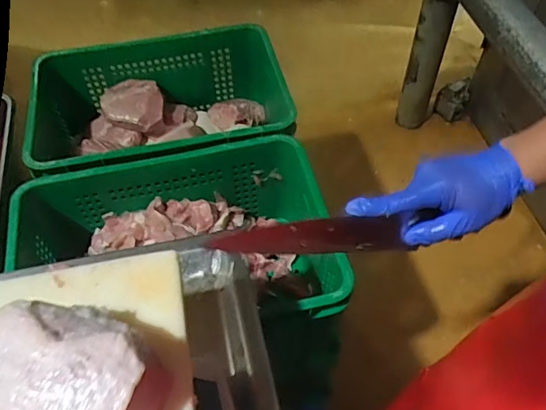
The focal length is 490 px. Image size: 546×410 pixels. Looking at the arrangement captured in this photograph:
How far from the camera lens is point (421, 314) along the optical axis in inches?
62.74

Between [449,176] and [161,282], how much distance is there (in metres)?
0.286

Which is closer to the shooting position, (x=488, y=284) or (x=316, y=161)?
(x=488, y=284)

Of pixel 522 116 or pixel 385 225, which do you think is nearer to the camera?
pixel 385 225

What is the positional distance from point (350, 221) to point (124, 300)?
0.213 metres

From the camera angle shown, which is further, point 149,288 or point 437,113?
point 437,113

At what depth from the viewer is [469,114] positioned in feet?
6.496

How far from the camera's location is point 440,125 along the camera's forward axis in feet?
6.661

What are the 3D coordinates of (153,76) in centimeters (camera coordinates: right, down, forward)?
(-28.8, -30.9, 118.5)

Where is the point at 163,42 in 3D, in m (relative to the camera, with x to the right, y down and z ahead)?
(-0.251, -0.372, 1.128)

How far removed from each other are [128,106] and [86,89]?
0.446 feet

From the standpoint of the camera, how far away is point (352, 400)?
123.5cm

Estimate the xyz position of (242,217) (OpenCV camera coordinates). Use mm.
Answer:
(-64, 26, 1034)

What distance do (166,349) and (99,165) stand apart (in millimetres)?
594

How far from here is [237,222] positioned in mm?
1023

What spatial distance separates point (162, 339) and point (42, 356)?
0.096 m

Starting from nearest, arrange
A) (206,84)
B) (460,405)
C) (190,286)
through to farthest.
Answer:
(460,405) < (190,286) < (206,84)

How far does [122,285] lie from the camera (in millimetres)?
447

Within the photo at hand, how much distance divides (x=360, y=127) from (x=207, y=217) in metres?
1.167

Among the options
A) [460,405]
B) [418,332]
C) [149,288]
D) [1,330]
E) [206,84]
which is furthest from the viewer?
[418,332]

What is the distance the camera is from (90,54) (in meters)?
1.111

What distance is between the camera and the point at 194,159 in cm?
91.2

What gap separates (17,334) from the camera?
343mm
